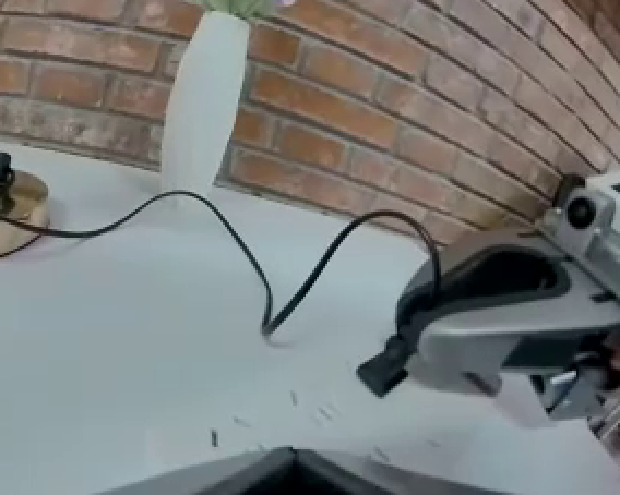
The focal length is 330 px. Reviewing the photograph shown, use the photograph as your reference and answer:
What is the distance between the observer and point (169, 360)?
172 millimetres

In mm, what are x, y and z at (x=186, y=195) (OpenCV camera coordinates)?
(-136, -60, 353)

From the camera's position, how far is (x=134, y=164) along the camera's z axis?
1.507 feet

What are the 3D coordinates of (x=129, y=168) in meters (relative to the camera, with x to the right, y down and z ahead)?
(-0.263, -0.121, 0.447)

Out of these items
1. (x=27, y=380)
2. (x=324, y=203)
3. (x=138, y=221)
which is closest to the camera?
(x=27, y=380)

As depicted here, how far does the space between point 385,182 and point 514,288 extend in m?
0.407

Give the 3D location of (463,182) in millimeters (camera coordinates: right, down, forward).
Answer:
(287, -126, 592)

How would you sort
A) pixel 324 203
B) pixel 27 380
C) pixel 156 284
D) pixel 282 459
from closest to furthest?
pixel 282 459 < pixel 27 380 < pixel 156 284 < pixel 324 203

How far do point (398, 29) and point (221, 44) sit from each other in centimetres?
29.3

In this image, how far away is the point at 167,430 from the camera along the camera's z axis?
136mm

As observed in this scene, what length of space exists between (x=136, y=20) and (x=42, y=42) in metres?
0.142

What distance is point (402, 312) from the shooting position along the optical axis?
0.505 ft

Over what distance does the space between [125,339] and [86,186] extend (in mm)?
261

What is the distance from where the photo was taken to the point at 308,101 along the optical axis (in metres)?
0.477

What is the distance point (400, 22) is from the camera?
1.480ft

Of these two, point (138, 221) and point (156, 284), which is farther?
point (138, 221)

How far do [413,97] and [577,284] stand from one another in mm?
449

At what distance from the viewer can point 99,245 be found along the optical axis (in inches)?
9.78

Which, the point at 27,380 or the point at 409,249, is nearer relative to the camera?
the point at 27,380

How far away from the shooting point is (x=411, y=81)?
494mm

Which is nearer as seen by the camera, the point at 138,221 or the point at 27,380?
the point at 27,380

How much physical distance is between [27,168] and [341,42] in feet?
1.500

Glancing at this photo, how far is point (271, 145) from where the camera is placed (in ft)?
1.619
